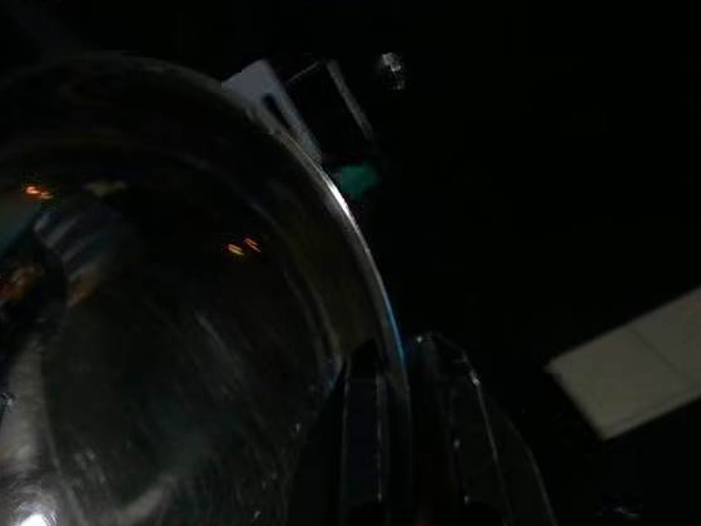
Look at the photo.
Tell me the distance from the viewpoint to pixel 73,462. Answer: ~14.8 cm
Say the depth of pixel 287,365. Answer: ~12.3 cm
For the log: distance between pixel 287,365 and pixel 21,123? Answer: ~8.9 cm
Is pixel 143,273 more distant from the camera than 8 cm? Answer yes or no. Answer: Yes
